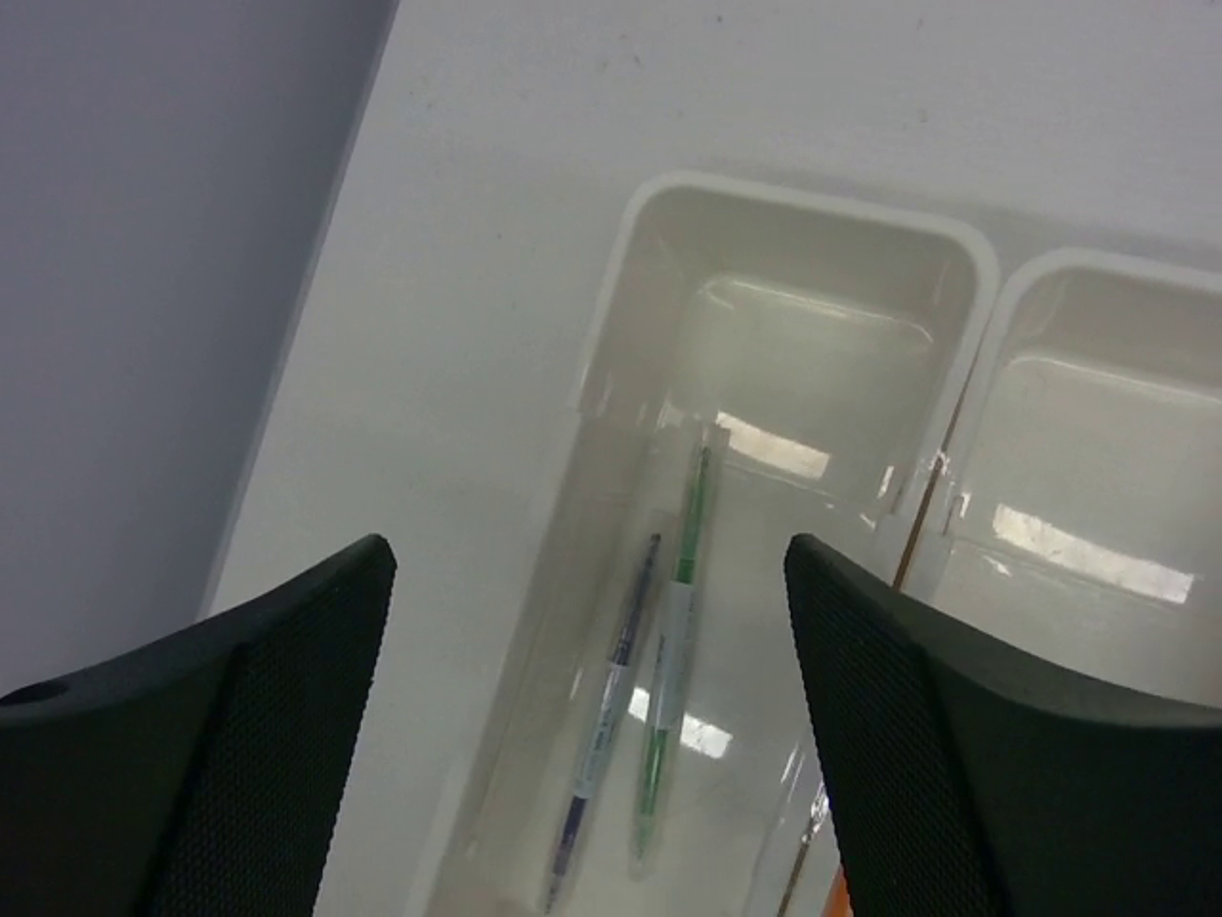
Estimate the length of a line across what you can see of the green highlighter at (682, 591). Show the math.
Actual span ≈ 14.8 cm
Endpoints: (644, 861), (705, 432)
Span in pixels = √((705 − 644)² + (861 − 432)²) = 433 px
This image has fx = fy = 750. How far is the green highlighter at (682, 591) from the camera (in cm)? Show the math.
Distance from the camera = focal length × actual span / span in pixels = 750 × 14.8 / 433 = 25.6 cm
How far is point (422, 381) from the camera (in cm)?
29.9
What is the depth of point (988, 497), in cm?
22.0
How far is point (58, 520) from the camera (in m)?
0.30
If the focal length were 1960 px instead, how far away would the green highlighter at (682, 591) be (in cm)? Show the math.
Distance from the camera = focal length × actual span / span in pixels = 1960 × 14.8 / 433 = 67.0 cm
